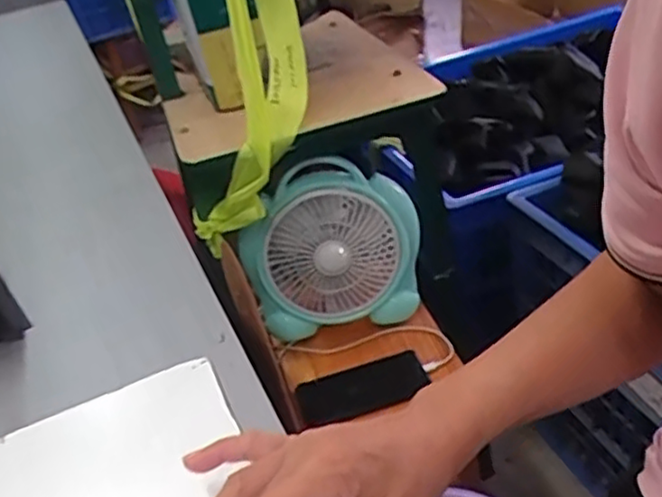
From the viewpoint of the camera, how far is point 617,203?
366mm

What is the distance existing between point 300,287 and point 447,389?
0.561 m

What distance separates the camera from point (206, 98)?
3.251 ft

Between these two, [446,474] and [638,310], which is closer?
[446,474]

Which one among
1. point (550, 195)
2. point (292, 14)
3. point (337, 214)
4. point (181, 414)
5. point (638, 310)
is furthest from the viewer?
point (550, 195)

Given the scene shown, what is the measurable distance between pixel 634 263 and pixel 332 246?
562mm

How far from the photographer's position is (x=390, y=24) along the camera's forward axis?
1.803 m

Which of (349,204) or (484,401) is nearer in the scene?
(484,401)

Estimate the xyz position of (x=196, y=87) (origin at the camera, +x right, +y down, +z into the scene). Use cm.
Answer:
(-19.9, -23.8, 103.7)

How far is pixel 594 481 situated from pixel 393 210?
0.617 m

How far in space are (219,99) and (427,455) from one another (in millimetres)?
627

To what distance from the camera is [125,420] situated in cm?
51.7

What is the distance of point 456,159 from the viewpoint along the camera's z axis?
1311 mm

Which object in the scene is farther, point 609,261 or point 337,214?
point 337,214

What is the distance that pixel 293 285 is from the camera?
957 mm

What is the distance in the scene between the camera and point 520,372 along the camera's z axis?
0.418 metres

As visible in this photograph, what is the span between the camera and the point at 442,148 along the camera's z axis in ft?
4.279

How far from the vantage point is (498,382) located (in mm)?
413

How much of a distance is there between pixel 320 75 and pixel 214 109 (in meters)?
0.154

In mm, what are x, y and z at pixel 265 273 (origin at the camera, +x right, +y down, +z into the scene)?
(-89, 33, 947)

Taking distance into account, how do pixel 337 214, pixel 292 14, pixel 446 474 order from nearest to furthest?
pixel 446 474
pixel 292 14
pixel 337 214

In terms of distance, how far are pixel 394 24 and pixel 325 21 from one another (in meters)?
0.713

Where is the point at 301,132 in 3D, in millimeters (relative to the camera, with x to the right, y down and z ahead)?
(-35, -137, 826)
